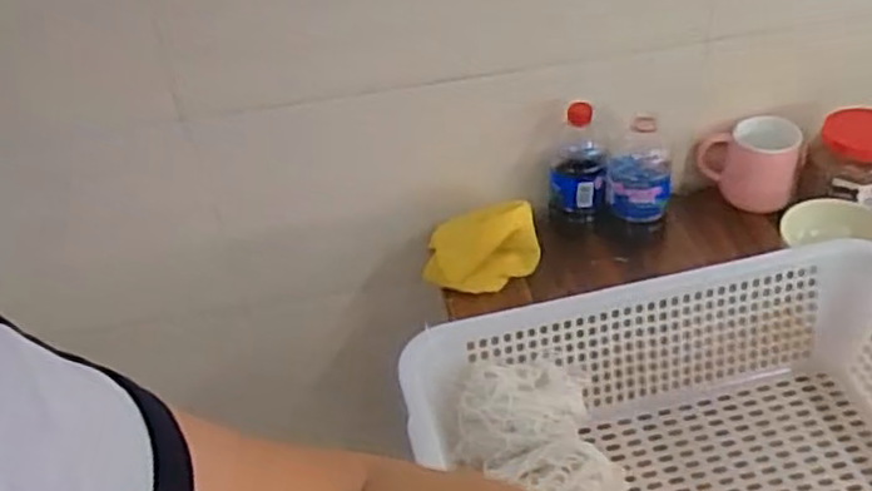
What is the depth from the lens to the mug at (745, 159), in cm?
105.5
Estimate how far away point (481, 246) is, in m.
0.96
